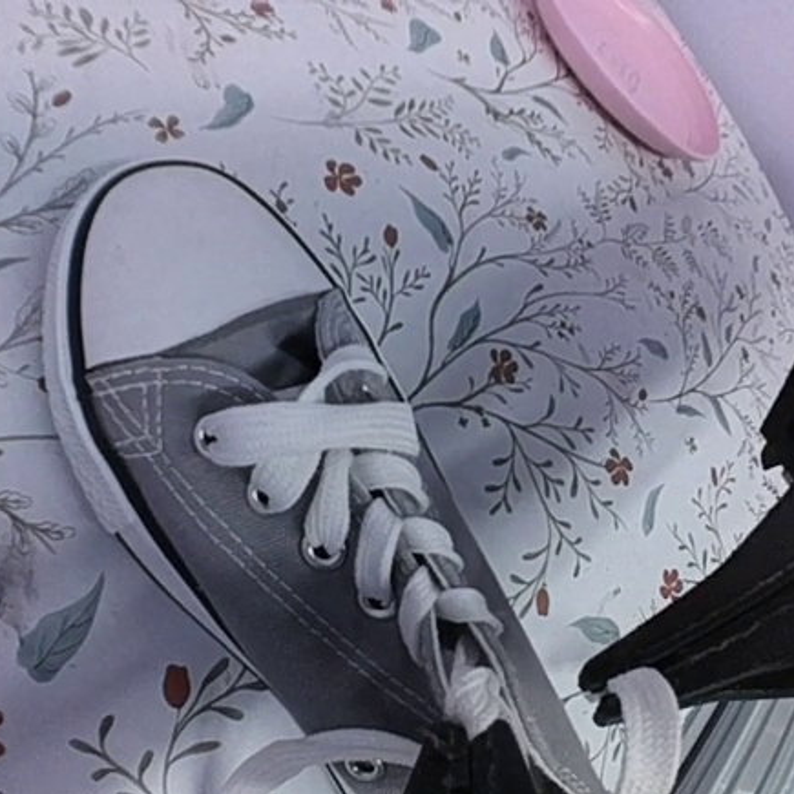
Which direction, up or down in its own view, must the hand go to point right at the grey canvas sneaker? Up.
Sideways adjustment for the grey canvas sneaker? 4.6 cm left.
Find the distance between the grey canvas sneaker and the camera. Approximately 11.5 cm.
